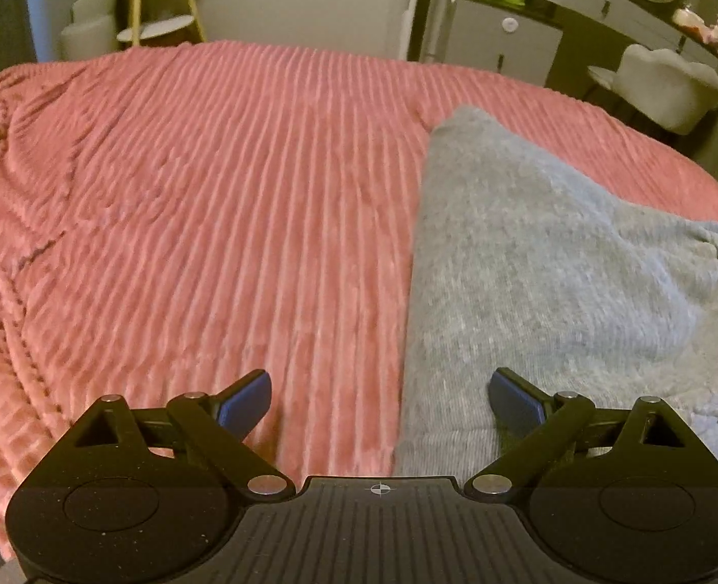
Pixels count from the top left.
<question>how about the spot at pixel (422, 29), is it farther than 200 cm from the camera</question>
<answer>no</answer>
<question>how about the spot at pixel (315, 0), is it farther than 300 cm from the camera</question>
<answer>no</answer>
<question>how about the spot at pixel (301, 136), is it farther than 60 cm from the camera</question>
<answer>no</answer>
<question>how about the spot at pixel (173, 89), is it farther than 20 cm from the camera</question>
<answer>yes</answer>
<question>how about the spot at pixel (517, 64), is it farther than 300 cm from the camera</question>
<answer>no</answer>
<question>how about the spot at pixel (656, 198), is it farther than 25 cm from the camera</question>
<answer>yes</answer>
